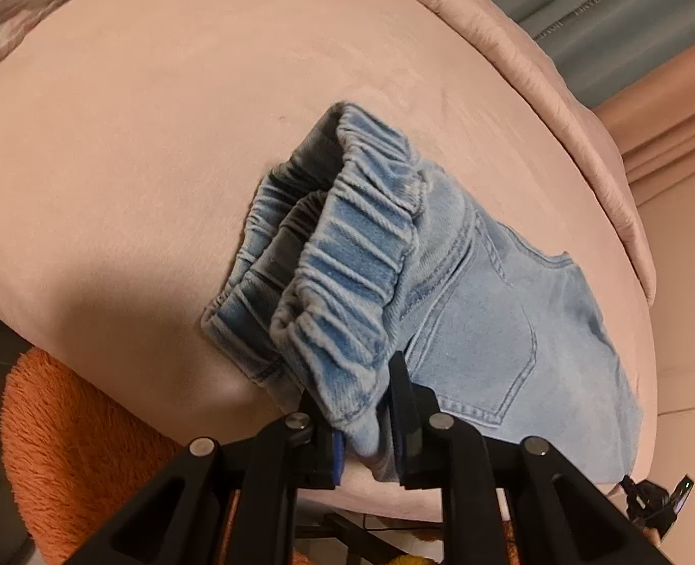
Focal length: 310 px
So how much further back is the light-blue denim pants at pixel <494, 325> than the surface at <206, 363>, then in centimetres? No need to be exact. Leave out the unit.
7
Can you see whether the surface at <446, 380> or the surface at <171, 299> is farther from the camera?
surface at <446, 380>
What's the camera's distance to the surface at <317, 141> in centimetres? No need to be exact. Leave out the unit.
11
From where this photo was taken, how far away is the pink bed at pixel <138, 143> in centimetres? No need to be exact. Leave out the unit.
11
Q: distance between the light-blue denim pants at pixel <494, 325> and the pink bed at pixel <138, 143> in centimetres? No need to be exact. Leave out the unit.
23
Is the gap between the camera and the surface at <263, 170> smaller than 7 cm? Answer yes or no.
No.
